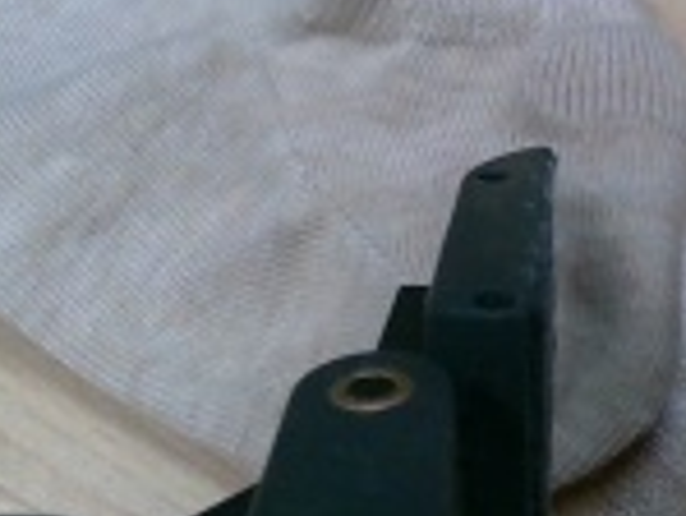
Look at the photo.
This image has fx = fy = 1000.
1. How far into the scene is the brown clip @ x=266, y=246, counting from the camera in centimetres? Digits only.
brown clip not visible
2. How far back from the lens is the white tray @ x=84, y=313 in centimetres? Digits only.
not found
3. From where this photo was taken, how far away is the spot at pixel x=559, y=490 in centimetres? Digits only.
10.4
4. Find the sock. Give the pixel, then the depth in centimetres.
x=292, y=85, 12.1 centimetres
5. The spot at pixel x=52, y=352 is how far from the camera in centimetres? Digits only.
11.7
